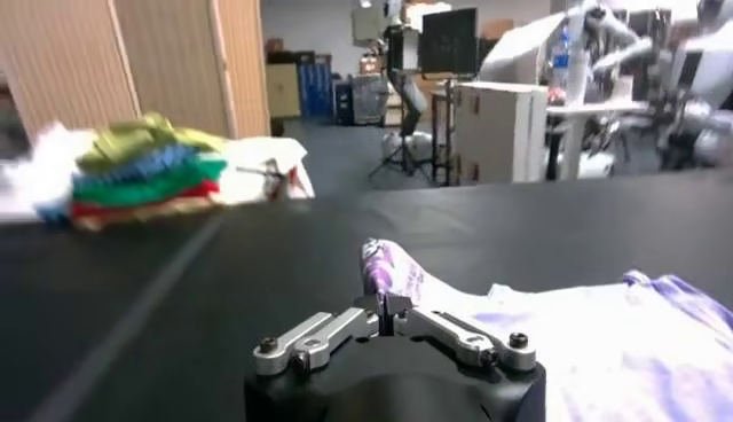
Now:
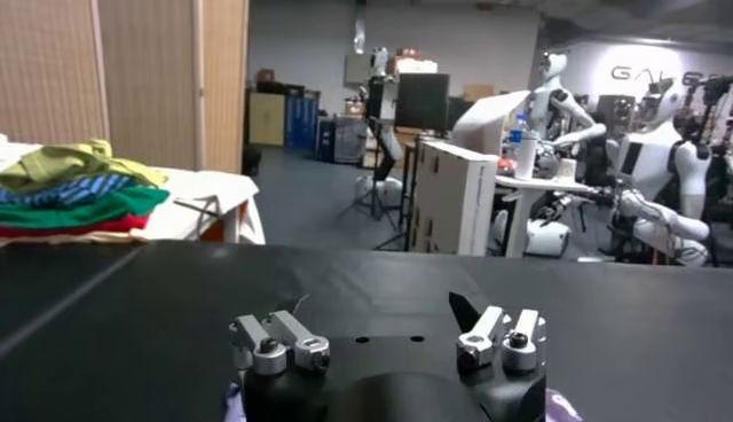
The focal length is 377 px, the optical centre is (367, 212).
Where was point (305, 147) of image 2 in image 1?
[322, 114]
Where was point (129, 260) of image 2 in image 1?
[220, 224]
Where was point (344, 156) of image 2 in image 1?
[364, 117]
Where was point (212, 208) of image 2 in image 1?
[273, 171]
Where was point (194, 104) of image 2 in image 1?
[219, 79]
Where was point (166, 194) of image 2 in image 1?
[225, 163]
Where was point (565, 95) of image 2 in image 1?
[602, 13]
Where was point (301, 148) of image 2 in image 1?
[319, 116]
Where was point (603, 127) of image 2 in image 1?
[648, 42]
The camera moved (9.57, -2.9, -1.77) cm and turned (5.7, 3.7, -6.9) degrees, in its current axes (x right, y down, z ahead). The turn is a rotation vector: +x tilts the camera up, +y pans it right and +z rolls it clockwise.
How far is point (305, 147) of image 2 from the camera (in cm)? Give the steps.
Match in image 1: (322, 114)
Lens distortion: small
With the camera's turn undone = (322, 114) rotated by (-5.7, -3.7, 6.9) degrees = (308, 146)
Disparity in x = 308 - 305 = 3 px, too small to triangulate
Depth ≈ 764.0 cm
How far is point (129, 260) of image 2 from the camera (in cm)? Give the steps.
Match in image 1: (220, 224)
Lens distortion: small
With the camera's turn undone = (220, 224) rotated by (-5.7, -3.7, 6.9) degrees = (188, 243)
Disparity in x = 188 - 129 = 59 px
Pixels from centre = 188 - 367 = -179 px
Depth = (focal length * move right - pixels from centre * move ahead) / disparity = (377 * 9.57 - (-179) * (-1.77)) / 59 = (3607.89 - 316.83) / 59 = 3291.06 / 59 = 55.8 cm
